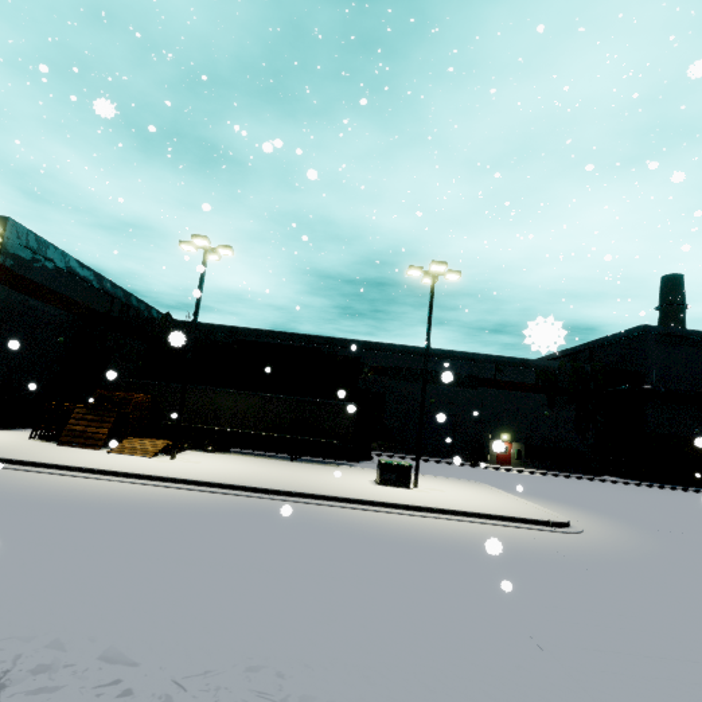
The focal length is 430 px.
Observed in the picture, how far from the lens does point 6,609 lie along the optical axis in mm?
4989

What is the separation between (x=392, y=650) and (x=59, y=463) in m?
13.5

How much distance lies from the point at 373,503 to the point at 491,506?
4863 mm

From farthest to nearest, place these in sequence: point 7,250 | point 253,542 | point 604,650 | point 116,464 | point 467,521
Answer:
1. point 7,250
2. point 116,464
3. point 467,521
4. point 253,542
5. point 604,650

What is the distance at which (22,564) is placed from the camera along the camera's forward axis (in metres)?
6.37

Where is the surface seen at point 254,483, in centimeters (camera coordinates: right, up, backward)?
(-336, -465, -1476)

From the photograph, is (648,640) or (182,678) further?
(648,640)

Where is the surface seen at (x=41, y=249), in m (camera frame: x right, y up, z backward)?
(-17.71, 5.72, -24.26)

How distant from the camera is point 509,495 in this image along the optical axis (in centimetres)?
1948

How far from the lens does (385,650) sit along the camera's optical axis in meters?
5.16

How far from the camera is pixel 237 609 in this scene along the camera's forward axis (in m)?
5.72

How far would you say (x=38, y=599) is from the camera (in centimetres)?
535

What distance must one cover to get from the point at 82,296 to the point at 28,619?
2889cm

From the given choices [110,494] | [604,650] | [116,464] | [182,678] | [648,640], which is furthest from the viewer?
[116,464]

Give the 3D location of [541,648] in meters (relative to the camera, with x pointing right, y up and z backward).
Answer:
(2.72, -4.30, -6.13)

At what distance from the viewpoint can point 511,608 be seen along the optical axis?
699cm

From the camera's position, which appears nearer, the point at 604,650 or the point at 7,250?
the point at 604,650

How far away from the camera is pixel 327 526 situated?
10988 millimetres

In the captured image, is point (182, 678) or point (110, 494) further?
point (110, 494)

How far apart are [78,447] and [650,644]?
813 inches

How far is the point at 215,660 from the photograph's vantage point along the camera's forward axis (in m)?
4.48

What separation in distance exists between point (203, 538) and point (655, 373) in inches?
1950

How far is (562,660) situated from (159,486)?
12034 millimetres
